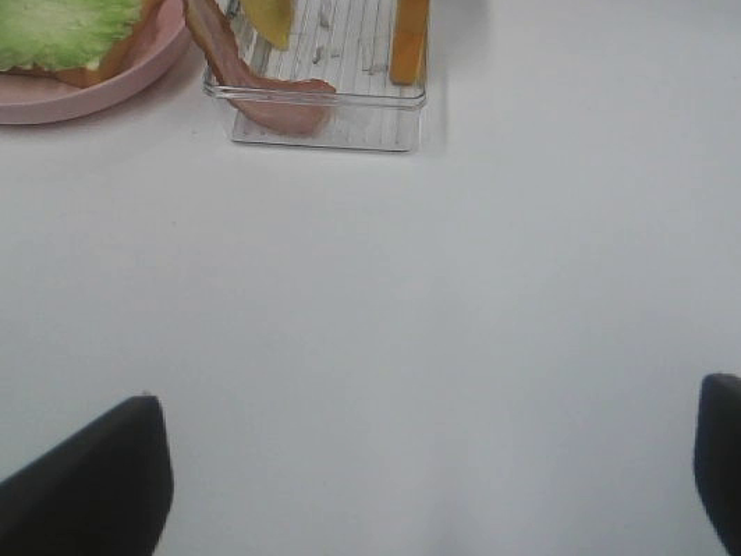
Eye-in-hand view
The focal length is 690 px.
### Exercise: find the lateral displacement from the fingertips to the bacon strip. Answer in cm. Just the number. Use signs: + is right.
-12

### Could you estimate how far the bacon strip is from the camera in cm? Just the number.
41

